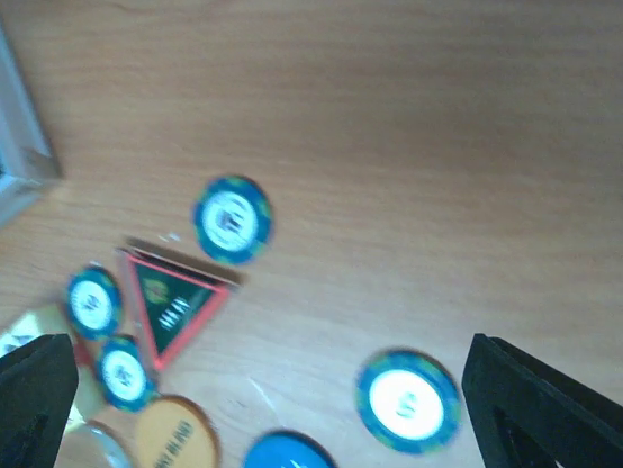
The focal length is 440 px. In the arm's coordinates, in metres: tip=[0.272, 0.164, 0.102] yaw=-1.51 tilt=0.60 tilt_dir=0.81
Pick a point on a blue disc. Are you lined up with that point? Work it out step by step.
Blue disc: at (232, 215)
Where the gripper would land if lowered vertically: (366, 284)
Gap right in the picture ≈ -0.060 m
Gap up in the picture ≈ 0.027 m
Picture right, in the arm's axes = (cos(yaw), sin(yaw)) = (cos(-1.51), sin(-1.51)) = (0.061, -0.998)
Picture up, in the arm's axes = (-sin(yaw), cos(yaw)) = (0.998, 0.061)
Move = gap right * picture right + gap up * picture up = -0.060 * (0.061, -0.998) + 0.027 * (0.998, 0.061) = (0.023, 0.062) m
Target = tip + move = (0.272, 0.164) + (0.023, 0.062) = (0.295, 0.226) m
Distance to move = sqrt(0.023^2 + 0.062^2) = 0.066 m
Lined up (within 0.02 m)? 0.066 >= 0.02, so no
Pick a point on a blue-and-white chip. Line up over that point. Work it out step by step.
Blue-and-white chip: at (95, 295)
Where the gripper would land if lowered vertically: (366, 284)
Gap right in the picture ≈ -0.144 m
Gap up in the picture ≈ -0.019 m
Picture right, in the arm's axes = (cos(yaw), sin(yaw)) = (cos(-1.51), sin(-1.51)) = (0.061, -0.998)
Picture up, in the arm's axes = (-sin(yaw), cos(yaw)) = (0.998, 0.061)
Move = gap right * picture right + gap up * picture up = -0.144 * (0.061, -0.998) + (-0.019) * (0.998, 0.061) = (-0.028, 0.143) m
Target = tip + move = (0.272, 0.164) + (-0.028, 0.143) = (0.244, 0.307) m
Distance to move = sqrt((-0.028)^2 + 0.143^2) = 0.146 m
Already lined up (within 0.02 m)? 0.146 >= 0.02, so no
